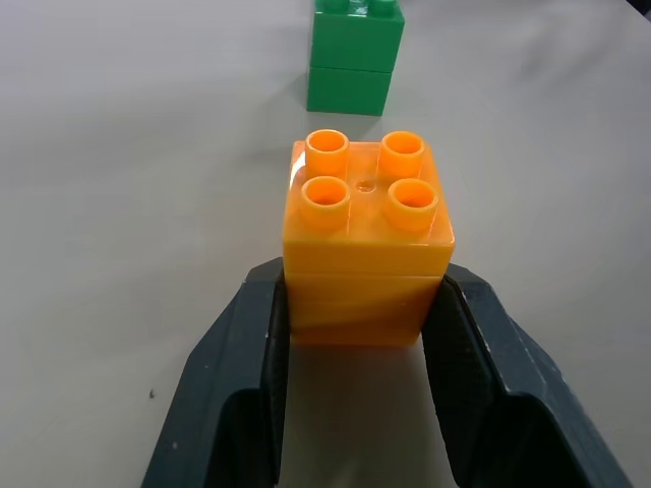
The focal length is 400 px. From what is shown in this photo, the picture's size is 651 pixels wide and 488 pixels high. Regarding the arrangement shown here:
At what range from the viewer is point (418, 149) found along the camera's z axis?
0.291ft

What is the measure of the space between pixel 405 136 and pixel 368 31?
9.2 cm

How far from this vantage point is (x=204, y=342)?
6.6 centimetres

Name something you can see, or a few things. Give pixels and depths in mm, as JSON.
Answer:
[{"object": "green cube", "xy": [356, 61], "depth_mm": 168}, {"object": "orange-yellow cube", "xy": [367, 245], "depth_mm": 75}]

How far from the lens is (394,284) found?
8.2 centimetres

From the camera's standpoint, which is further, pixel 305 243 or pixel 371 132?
pixel 371 132

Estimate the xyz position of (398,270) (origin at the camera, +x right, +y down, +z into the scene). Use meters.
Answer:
(0.014, 0.005, 0.080)

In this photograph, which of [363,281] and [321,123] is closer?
[363,281]

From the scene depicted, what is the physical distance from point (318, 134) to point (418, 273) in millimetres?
38

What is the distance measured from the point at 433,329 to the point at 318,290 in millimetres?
26

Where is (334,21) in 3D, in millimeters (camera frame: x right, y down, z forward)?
(3, -88, 157)

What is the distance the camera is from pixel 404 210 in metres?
0.074

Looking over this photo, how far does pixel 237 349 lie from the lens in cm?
6.4

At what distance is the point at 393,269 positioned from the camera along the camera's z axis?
7.9cm

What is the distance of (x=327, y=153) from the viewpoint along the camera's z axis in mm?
84

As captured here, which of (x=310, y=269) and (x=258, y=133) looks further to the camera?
(x=258, y=133)

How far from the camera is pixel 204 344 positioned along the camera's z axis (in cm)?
6.6

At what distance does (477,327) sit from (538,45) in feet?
0.798
